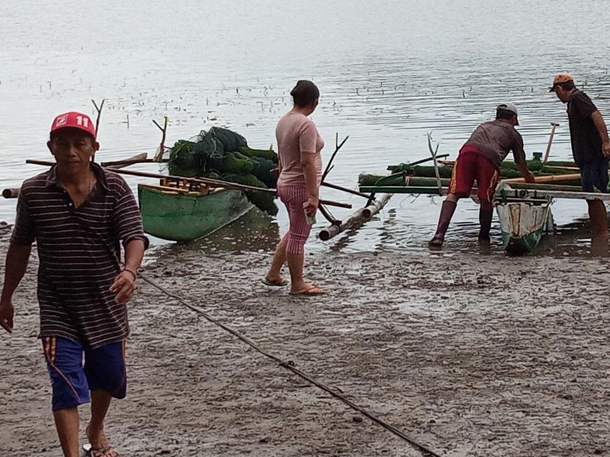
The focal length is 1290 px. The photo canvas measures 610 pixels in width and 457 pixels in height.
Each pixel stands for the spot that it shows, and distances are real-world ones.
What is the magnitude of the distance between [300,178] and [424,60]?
2784 cm

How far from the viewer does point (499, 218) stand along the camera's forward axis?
39.5ft

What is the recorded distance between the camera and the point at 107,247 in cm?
556

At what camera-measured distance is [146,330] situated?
896 cm

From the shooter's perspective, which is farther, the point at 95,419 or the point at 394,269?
the point at 394,269

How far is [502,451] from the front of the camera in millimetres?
6043

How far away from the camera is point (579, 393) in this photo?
6979mm

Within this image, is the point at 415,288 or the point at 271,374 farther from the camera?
the point at 415,288

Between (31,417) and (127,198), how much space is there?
1.77 meters

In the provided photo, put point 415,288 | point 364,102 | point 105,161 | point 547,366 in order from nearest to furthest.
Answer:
point 547,366
point 415,288
point 105,161
point 364,102

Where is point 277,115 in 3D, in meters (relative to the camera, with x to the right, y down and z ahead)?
(-0.54, -2.20, 25.02)

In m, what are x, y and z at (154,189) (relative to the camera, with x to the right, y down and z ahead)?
(-1.52, -0.39, 13.01)

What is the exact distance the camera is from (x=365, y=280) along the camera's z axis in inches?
423

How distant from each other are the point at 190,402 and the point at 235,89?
23985 millimetres

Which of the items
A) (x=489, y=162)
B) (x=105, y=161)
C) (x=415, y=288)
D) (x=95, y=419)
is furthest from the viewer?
(x=105, y=161)

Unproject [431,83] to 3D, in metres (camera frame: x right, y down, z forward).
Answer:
(2.99, -3.44, 30.33)

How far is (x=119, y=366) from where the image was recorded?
5.69 meters

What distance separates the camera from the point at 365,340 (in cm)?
843

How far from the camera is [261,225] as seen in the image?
14.2 m

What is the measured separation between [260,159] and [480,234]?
2.87 metres

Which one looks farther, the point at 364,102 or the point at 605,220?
the point at 364,102

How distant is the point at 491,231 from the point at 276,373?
6302 mm

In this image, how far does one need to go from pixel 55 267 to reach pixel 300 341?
317 cm
